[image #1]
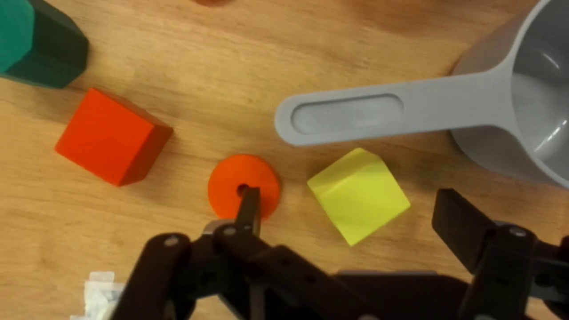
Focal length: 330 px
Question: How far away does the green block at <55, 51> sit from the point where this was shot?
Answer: Roughly 143 mm.

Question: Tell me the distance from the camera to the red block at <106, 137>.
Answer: Roughly 140 mm.

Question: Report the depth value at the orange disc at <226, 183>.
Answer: Roughly 162 mm.

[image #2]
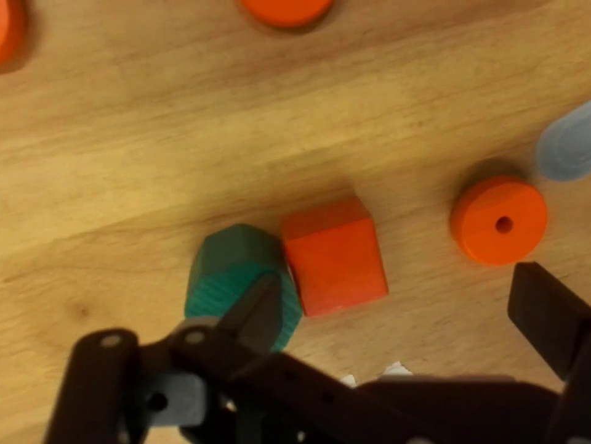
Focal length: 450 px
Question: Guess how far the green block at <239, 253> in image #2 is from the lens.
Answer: Roughly 155 mm.

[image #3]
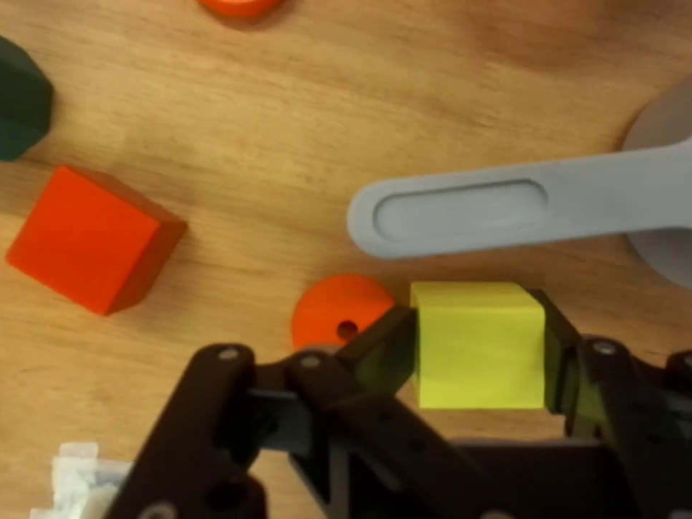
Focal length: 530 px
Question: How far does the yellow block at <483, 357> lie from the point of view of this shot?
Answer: Roughly 147 mm.

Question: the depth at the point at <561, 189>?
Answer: Roughly 121 mm.

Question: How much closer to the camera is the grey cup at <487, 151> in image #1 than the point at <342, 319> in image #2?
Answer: 50 mm.

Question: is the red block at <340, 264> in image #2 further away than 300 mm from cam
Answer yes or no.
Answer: No.

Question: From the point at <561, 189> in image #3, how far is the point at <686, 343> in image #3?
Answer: Roughly 106 mm.

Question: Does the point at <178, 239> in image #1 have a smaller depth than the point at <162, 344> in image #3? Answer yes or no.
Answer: Yes.

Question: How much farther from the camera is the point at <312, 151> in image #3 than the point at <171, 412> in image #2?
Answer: 67 mm.

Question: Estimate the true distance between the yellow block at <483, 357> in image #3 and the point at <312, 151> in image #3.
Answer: Roughly 86 mm.

